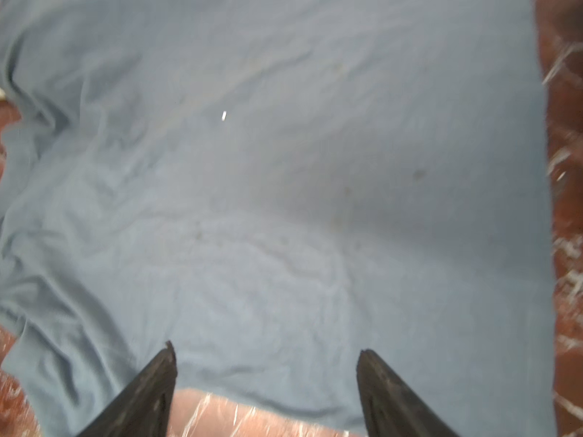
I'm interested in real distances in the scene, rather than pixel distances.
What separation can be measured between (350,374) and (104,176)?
1.154ft

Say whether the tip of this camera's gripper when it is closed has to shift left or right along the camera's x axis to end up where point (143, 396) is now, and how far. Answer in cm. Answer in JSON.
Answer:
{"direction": "left", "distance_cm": 3.0}

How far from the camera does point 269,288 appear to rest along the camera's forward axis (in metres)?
0.26

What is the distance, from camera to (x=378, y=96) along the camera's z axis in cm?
29.0

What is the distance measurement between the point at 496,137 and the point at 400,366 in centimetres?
24.0

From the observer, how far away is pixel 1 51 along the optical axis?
0.25 meters

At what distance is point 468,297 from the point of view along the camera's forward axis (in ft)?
0.85

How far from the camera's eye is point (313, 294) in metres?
0.26

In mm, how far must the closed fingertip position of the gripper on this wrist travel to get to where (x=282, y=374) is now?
187

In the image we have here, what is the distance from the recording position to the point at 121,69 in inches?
11.88

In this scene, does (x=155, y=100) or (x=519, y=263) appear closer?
(x=519, y=263)

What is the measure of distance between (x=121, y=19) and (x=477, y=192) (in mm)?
470

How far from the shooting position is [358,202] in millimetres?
274

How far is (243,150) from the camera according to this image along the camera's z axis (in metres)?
0.28

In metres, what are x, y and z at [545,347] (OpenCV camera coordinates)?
(0.230, 0.111, 0.254)

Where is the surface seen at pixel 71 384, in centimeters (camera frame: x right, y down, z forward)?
(-25.4, 17.9, 25.3)

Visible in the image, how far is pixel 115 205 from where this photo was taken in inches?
10.92

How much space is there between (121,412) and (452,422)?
0.974 ft

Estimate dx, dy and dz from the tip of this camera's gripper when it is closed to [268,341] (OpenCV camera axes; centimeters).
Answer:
(-1.4, 7.0, 16.3)

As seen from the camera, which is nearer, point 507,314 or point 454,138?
point 507,314

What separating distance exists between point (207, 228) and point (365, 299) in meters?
0.18

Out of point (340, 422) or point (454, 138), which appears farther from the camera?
point (454, 138)

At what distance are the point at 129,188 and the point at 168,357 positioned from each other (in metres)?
0.26

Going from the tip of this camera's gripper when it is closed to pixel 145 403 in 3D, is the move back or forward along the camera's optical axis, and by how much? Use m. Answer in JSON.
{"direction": "back", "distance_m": 0.027}

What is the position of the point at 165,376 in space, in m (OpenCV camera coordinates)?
(-0.043, 0.050, 0.078)
